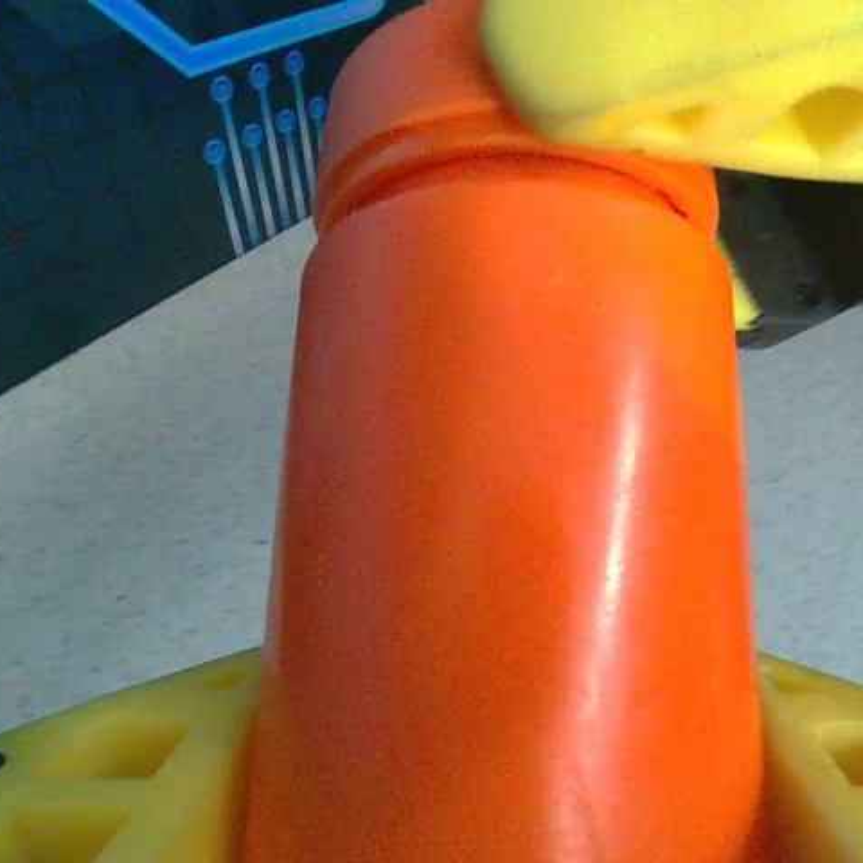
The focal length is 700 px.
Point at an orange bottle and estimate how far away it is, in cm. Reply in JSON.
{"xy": [509, 675], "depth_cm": 5.5}
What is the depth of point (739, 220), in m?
0.135
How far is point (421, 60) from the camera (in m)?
0.069
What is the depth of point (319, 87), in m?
0.572
